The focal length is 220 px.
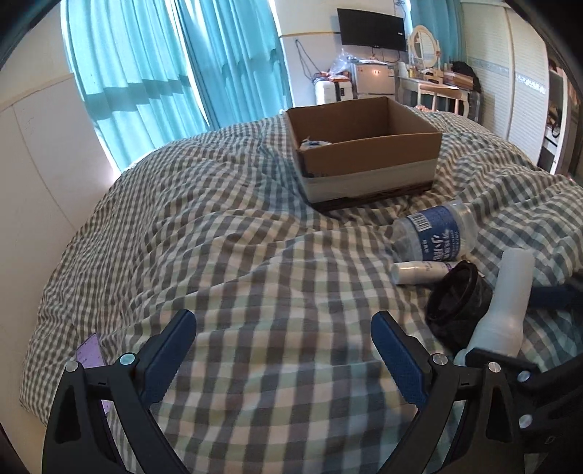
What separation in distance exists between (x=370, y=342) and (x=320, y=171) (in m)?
0.21

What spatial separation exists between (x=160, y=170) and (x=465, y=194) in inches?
20.94

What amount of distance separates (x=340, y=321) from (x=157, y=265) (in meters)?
0.18

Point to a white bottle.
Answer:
(506, 310)

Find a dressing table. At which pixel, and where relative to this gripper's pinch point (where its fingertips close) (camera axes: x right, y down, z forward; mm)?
(437, 87), offset (1009, -1096, 767)

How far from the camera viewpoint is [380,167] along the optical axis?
262mm

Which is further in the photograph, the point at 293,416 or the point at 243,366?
the point at 243,366

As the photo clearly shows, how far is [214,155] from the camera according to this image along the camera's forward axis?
0.43 m

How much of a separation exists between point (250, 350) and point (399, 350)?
3.11 inches

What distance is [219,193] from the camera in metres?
0.28

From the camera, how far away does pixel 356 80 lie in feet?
4.66

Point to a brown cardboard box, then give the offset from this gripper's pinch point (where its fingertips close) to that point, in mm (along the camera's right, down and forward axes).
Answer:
[368,166], offset (111, -142, 129)

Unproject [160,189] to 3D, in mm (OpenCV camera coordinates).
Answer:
(-219, -108, 350)

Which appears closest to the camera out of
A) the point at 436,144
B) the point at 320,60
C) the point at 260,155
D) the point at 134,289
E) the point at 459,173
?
the point at 134,289

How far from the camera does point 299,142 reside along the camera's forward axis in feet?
1.32

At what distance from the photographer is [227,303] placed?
0.467 ft

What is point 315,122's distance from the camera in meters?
0.38

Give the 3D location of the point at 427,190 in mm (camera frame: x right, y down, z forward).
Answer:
(234, -97, 300)

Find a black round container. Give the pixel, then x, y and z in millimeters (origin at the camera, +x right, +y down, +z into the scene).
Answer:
[455, 302], at (129, 39, 128)

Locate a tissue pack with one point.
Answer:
(313, 144)

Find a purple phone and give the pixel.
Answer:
(89, 356)

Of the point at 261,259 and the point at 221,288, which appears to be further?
the point at 261,259

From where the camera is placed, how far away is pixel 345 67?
142.1cm
